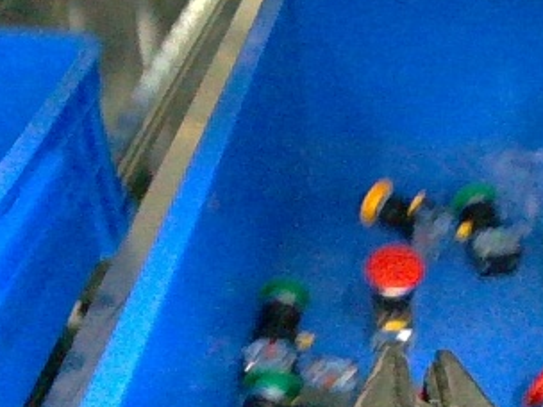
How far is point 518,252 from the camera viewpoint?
1.792 feet

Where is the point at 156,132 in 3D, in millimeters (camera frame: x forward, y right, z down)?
(678, -105, -65)

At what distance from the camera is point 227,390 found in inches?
17.57

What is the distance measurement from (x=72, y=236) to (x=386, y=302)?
0.726 feet

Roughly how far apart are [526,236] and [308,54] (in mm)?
263

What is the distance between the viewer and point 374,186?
2.126 feet

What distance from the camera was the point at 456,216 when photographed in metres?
0.592

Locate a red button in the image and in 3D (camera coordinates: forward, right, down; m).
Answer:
(397,268), at (0.504, 0.090, 0.047)

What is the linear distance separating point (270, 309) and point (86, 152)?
0.168m

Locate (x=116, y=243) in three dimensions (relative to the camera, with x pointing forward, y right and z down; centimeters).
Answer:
(54.7, -11.4, 3.0)

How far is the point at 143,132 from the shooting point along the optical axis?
0.667 metres

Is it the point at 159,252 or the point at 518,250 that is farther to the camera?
the point at 518,250

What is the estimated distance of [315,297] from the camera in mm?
548

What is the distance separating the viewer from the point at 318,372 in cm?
46.7

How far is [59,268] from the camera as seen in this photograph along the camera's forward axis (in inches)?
19.00

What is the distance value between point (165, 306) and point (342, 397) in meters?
0.152
